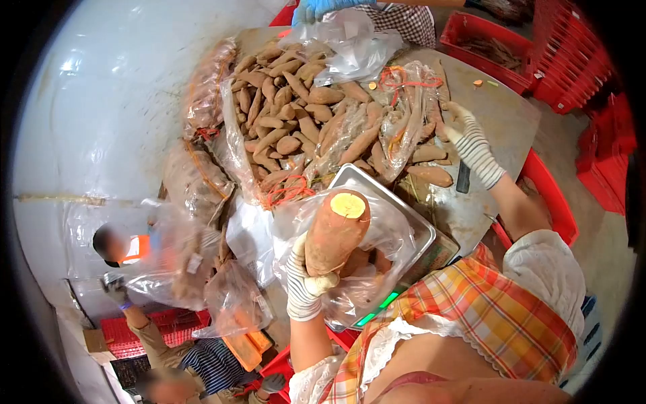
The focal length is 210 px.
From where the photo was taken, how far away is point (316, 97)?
571mm

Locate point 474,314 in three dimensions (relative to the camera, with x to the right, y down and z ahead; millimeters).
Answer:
(155, 119, 153)

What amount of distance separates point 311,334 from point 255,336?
22.15 inches

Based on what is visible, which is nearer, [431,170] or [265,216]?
[431,170]

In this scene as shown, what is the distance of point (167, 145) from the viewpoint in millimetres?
1156

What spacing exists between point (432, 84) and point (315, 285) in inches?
20.40

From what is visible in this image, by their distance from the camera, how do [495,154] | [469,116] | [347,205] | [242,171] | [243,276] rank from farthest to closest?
[243,276] → [242,171] → [495,154] → [469,116] → [347,205]

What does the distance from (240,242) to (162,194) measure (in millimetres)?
1146

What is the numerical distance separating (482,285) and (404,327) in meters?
0.108

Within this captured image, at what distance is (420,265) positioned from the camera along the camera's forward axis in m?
0.396

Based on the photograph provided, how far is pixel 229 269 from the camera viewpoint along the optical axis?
78.8 cm

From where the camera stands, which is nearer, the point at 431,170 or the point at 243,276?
the point at 431,170

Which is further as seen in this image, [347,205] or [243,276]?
[243,276]

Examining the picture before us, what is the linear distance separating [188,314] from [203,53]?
280.1 cm

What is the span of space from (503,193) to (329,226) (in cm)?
29.9

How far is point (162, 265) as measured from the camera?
1113mm

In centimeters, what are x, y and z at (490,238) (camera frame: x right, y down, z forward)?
(95.9, 21.7, 92.5)

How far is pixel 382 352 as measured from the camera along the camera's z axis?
20.5cm

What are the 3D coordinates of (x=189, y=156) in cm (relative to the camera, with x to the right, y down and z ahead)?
(-67.4, -21.9, 82.5)

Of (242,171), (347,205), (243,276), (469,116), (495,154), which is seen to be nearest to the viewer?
(347,205)

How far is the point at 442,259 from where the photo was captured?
400 millimetres

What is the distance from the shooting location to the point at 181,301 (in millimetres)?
437

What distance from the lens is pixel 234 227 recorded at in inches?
31.54
